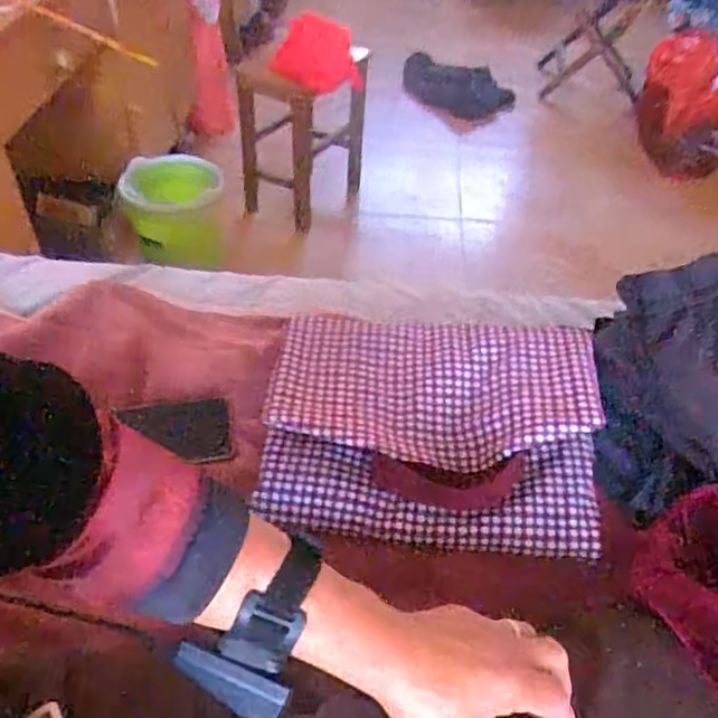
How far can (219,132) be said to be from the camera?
2146 millimetres

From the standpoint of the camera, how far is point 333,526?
2.070ft

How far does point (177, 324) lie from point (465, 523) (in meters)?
0.438

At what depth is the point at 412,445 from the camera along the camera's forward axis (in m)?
0.648

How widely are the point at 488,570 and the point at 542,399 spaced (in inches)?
6.66

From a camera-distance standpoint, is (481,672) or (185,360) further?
(185,360)

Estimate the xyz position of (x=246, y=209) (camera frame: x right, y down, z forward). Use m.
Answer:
(-0.380, -0.505, 2.318)

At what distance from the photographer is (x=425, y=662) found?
1.233ft

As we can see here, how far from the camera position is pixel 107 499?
34.4 centimetres

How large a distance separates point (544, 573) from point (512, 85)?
240.9 centimetres

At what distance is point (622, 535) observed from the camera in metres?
0.621

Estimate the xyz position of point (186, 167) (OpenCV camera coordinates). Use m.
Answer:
(-0.452, -0.501, 1.791)

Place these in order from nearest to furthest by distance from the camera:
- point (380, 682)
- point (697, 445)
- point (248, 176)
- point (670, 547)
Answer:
point (380, 682) < point (670, 547) < point (697, 445) < point (248, 176)

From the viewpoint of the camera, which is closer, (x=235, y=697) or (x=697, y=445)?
(x=235, y=697)

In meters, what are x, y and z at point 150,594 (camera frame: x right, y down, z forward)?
(-0.111, 0.125, 0.365)

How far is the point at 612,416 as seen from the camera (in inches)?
27.99

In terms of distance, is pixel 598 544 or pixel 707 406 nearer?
pixel 598 544

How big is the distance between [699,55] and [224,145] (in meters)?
1.590

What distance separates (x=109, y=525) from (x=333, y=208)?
2.052 meters

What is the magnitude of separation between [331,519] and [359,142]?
1737mm

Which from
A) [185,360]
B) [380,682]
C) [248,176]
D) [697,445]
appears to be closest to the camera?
[380,682]

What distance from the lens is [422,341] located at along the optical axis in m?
0.735

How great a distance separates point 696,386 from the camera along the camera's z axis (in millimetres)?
713
